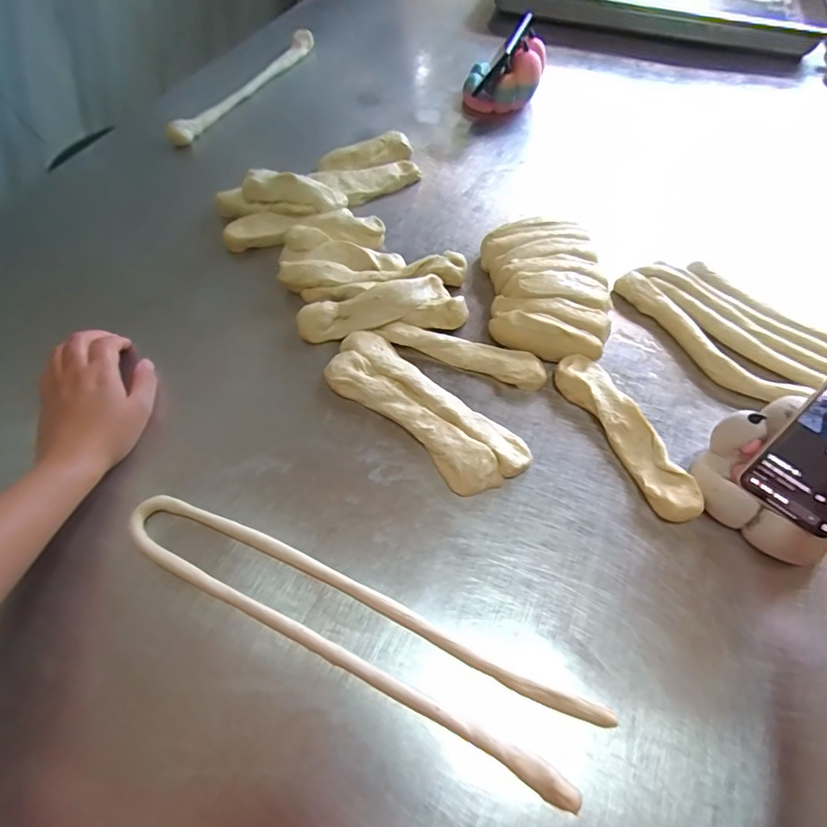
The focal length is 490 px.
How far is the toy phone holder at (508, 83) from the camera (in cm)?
71.2
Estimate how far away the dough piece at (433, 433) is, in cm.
43.3
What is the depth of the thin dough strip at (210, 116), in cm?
71.6
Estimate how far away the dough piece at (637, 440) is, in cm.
42.8
